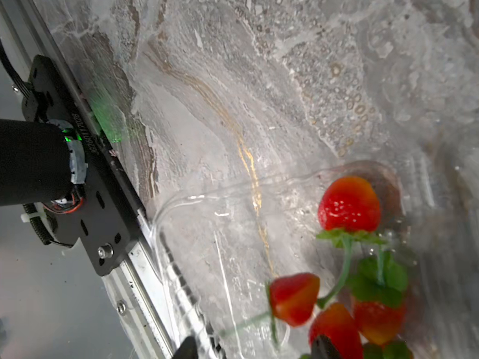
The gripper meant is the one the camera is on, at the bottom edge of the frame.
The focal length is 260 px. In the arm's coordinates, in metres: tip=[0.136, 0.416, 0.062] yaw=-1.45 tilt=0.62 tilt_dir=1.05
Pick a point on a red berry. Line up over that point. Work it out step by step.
Red berry: pixel (340, 325)
Where the gripper would land: (289, 320)
Gap right in the image ≈ 0.020 m
Gap up in the image ≈ 0.002 m
Image right, in the arm's axes = (cos(yaw), sin(yaw)) = (cos(-1.45), sin(-1.45)) = (0.121, -0.993)
Image up, in the arm's axes = (-sin(yaw), cos(yaw)) = (0.993, 0.121)
Move = gap right × image right + gap up × image up = 0.020 × (0.121, -0.993) + 0.002 × (0.993, 0.121) = (0.004, -0.020) m
Goal = tip + move = (0.136, 0.416) + (0.004, -0.020) = (0.140, 0.396) m
Distance to move = √(0.004² + (-0.020)²) = 0.02040 m
Lined up already (within 0.02 m)? 0.02040 ≥ 0.02, so no
